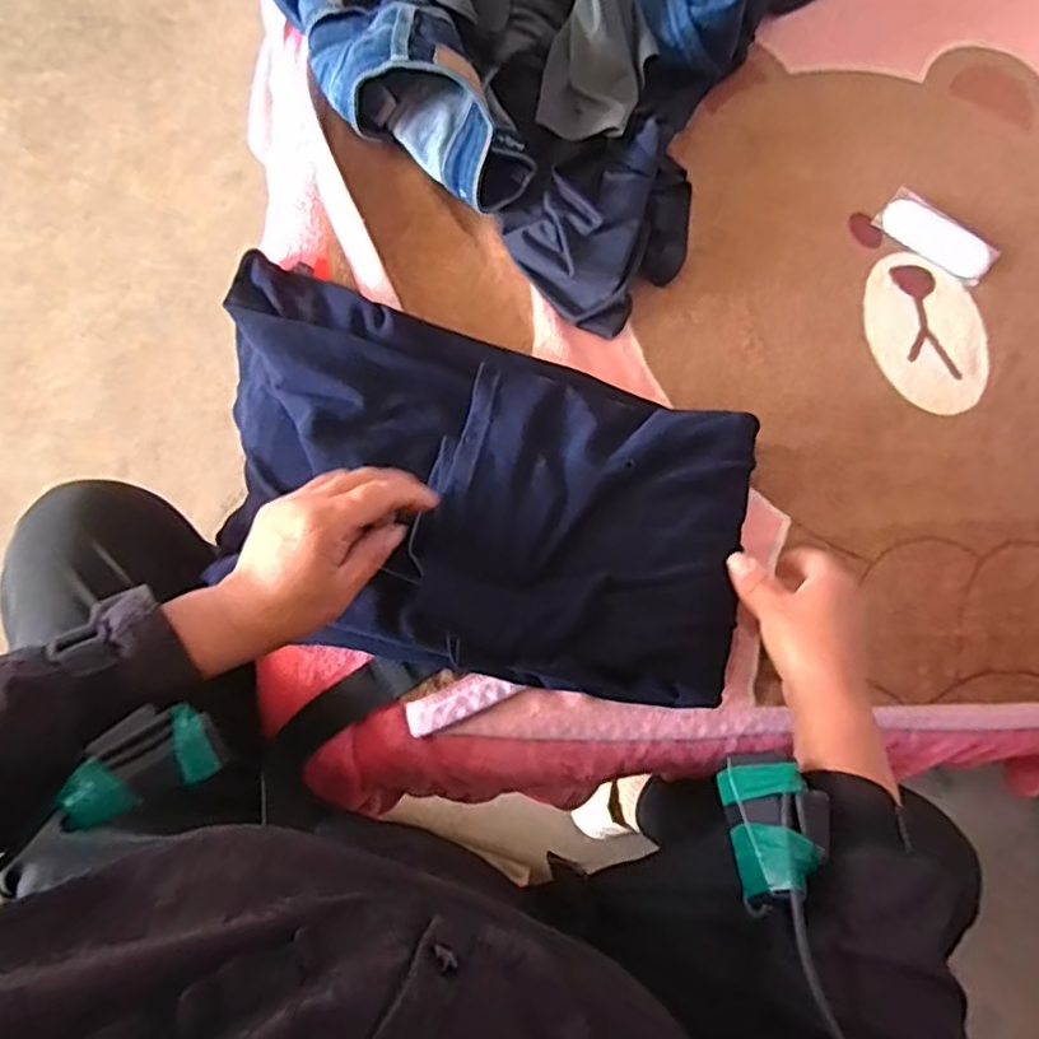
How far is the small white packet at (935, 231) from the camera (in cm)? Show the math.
Endpoints: (885, 205), (986, 272)
True size ≈ 10.4 cm
Size in the image = √((986 − 885)² + (272 − 205)²) = 121 px
Focal length ≈ 750 px
Depth = focal length × true size / size in the image = 750 × 10.4 / 121 = 64.5 cm
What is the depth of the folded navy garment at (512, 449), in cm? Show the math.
Endpoints: (237, 431), (735, 597)
True size ≈ 35.6 cm
Size in the image = √((735 − 237)² + (597 − 431)²) = 525 px
Depth = focal length × true size / size in the image = 750 × 35.6 / 525 = 50.9 cm
